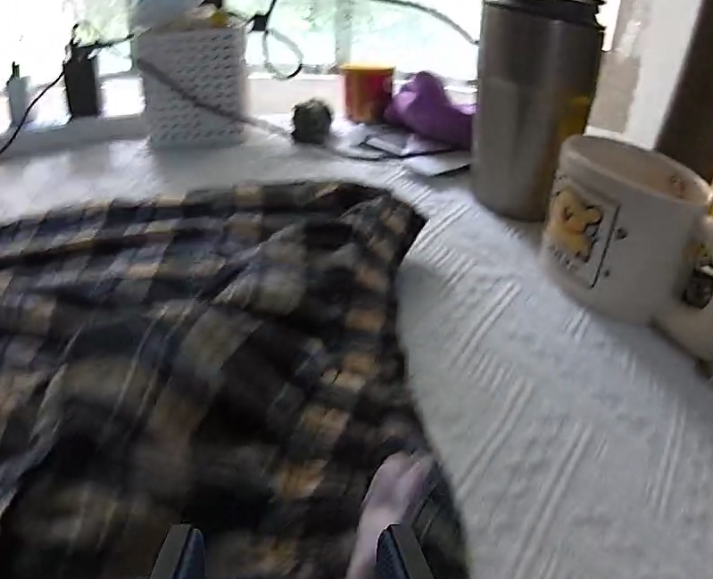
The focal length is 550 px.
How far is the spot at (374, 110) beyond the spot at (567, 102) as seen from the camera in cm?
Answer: 22.3cm
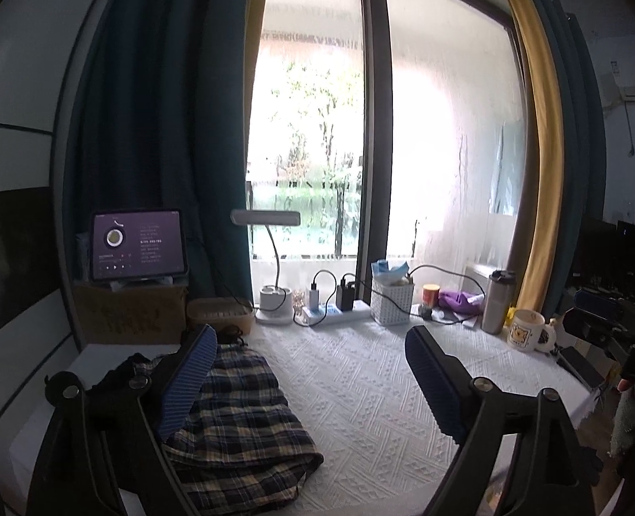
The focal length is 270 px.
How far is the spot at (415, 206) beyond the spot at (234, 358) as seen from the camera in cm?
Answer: 37.1cm
